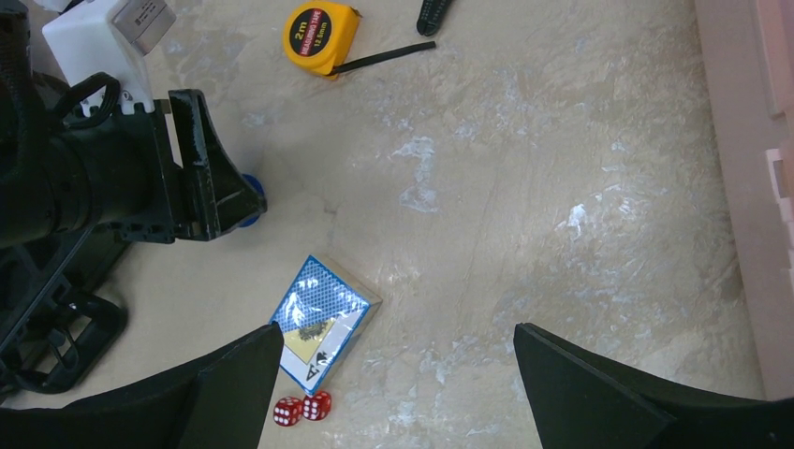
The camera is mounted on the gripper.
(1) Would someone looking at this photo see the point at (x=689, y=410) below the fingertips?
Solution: Yes.
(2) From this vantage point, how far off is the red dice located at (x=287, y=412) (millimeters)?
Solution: Close to 325 mm.
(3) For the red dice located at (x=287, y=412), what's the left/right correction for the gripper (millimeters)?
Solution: My estimate is 90 mm left.
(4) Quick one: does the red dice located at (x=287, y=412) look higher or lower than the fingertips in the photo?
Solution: In the photo, the red dice located at (x=287, y=412) appears lower than the fingertips.
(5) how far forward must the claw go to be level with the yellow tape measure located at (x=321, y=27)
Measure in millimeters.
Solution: Around 265 mm to go.
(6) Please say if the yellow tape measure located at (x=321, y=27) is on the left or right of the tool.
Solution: I'd say left.
